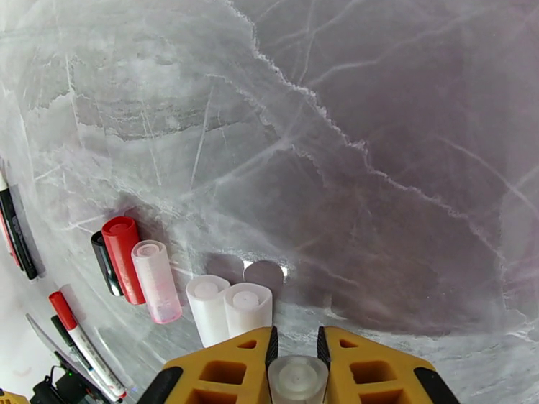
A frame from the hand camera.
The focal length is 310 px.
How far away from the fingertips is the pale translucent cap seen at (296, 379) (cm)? 2.4
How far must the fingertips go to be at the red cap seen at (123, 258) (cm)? 7.9
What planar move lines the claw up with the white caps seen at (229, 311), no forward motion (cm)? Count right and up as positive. (-2.5, 0.5)
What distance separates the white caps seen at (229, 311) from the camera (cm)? 9.4
